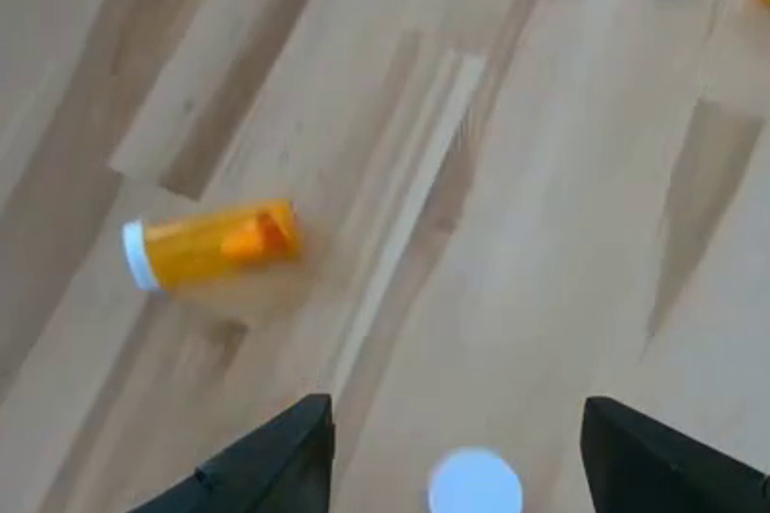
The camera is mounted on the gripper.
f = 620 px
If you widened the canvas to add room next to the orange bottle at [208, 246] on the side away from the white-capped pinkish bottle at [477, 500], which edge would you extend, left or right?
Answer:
left
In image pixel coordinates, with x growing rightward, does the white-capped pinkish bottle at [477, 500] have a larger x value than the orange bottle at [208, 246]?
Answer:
yes
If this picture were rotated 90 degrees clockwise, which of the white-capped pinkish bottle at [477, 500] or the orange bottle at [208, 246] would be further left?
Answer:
the white-capped pinkish bottle
